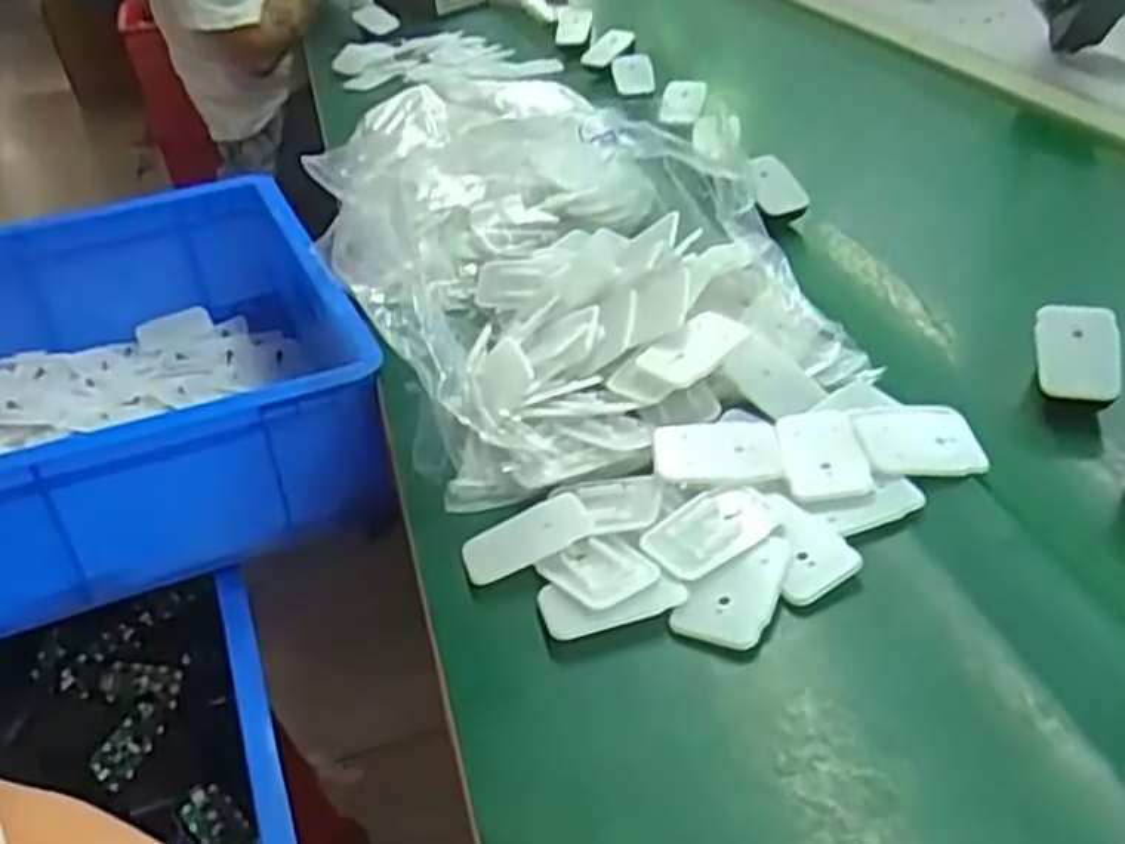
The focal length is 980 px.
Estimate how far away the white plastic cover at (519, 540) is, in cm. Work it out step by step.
Endpoints: (466, 570), (585, 507)
True span ≈ 7.2 cm
Span in pixels = √((585 - 466)² + (570 - 507)²) = 135 px
Depth = focal length · true span / span in pixels = 980 · 7.2 / 135 = 52.3 cm
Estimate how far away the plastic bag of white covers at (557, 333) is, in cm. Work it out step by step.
Endpoints: (373, 327), (747, 180)
True span ≈ 27.1 cm
Span in pixels = √((747 - 373)² + (327 - 180)²) = 402 px
Depth = focal length · true span / span in pixels = 980 · 27.1 / 402 = 66.1 cm
